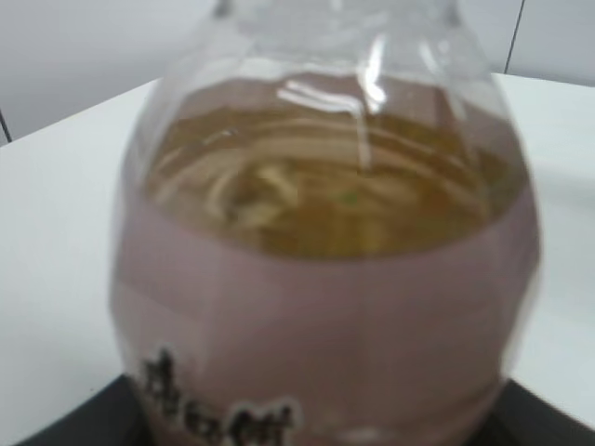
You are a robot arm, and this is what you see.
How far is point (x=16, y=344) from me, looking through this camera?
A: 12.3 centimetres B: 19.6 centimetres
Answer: B
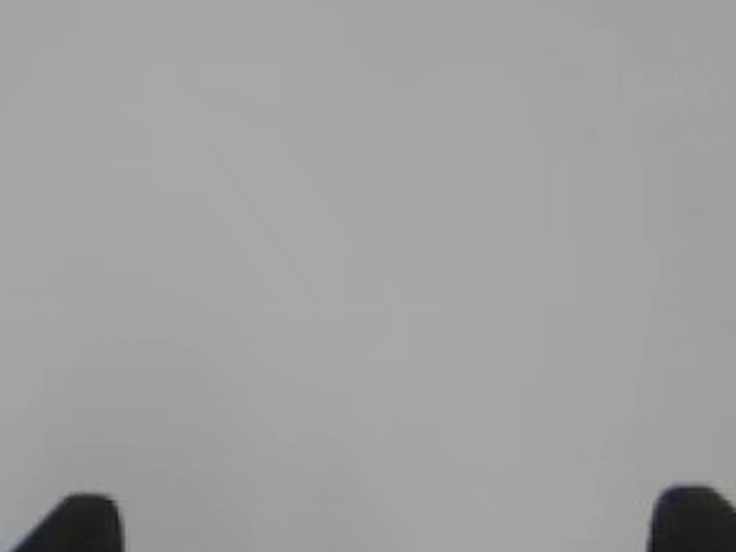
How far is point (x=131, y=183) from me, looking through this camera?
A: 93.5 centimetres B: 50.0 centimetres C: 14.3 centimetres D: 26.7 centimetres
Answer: B
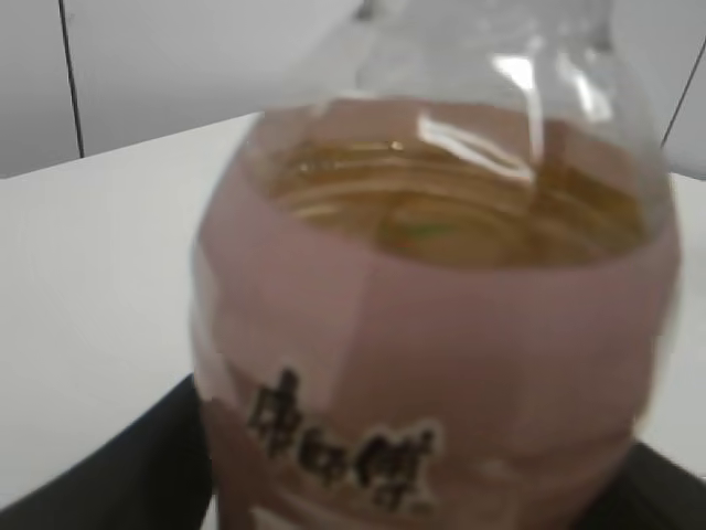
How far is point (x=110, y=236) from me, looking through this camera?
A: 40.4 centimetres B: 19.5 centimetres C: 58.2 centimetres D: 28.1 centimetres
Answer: D
